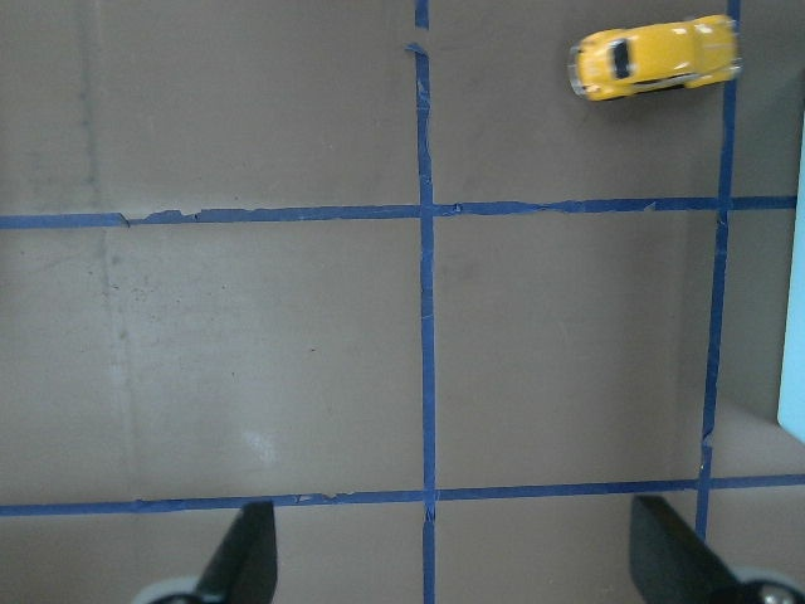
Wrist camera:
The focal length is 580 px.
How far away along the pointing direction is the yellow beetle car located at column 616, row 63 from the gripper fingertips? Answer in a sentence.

The yellow beetle car located at column 616, row 63 is 0.266 m ahead.

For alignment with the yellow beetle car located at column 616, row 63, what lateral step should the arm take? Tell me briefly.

0.135 m to the right, roughly.

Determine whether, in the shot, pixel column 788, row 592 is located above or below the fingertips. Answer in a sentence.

In the shot, pixel column 788, row 592 is below the fingertips.

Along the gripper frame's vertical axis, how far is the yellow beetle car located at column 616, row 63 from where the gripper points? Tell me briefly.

0.202 m up in the tool frame.

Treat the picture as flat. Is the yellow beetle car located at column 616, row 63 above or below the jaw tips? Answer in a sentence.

In the picture, the yellow beetle car located at column 616, row 63 is above the jaw tips.

